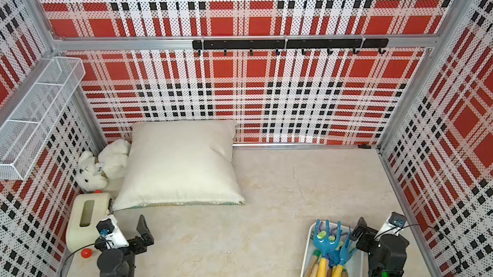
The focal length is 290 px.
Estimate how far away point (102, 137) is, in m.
1.24
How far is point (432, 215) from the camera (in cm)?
98.2
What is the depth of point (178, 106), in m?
1.15
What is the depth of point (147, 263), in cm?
91.8
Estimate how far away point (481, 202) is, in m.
0.79
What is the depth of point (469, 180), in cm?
82.9
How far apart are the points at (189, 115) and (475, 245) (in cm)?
101.4
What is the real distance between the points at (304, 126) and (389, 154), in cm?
37.8
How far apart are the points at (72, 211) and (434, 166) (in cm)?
117.8
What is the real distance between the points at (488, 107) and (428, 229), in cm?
43.1
